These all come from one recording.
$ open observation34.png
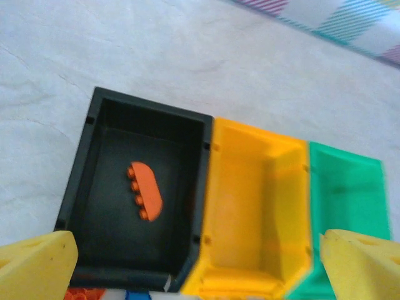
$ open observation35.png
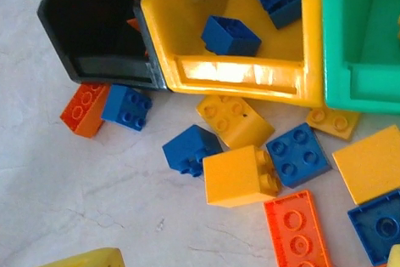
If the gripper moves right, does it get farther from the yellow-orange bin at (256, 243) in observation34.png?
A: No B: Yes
A
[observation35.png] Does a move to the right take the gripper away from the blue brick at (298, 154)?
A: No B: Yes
A
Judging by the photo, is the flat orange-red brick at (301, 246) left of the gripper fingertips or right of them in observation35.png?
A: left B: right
B
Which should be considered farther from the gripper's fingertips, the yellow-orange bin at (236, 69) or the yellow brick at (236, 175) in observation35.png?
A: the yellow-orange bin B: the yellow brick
A
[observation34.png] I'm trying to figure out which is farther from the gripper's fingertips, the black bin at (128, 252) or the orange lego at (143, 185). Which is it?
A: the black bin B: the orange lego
A
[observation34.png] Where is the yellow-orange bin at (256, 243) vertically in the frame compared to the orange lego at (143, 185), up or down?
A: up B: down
B
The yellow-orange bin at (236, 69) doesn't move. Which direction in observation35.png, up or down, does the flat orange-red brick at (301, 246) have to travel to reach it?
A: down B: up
B
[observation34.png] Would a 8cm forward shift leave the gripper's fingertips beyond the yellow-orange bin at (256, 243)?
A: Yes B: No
B
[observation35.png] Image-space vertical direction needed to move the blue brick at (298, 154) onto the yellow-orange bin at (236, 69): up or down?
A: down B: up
B
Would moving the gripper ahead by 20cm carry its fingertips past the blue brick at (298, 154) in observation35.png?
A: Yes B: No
A
